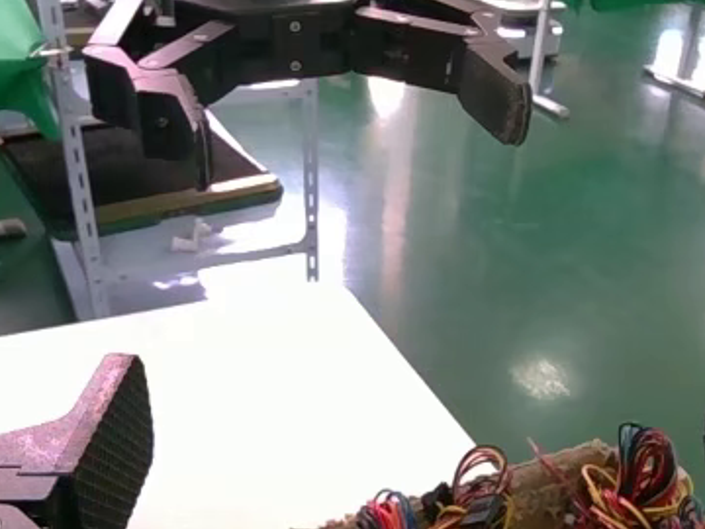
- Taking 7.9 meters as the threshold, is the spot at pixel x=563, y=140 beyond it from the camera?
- No
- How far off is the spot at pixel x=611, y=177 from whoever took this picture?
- 2.91 meters
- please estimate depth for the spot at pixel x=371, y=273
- 2.36 meters
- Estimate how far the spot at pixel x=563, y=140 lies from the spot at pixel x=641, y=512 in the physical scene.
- 2.92 meters
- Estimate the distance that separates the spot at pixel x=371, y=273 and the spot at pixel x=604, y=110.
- 1.59 meters
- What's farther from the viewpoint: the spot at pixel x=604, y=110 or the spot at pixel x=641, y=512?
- The spot at pixel x=604, y=110
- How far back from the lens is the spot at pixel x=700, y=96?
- 3.61 meters
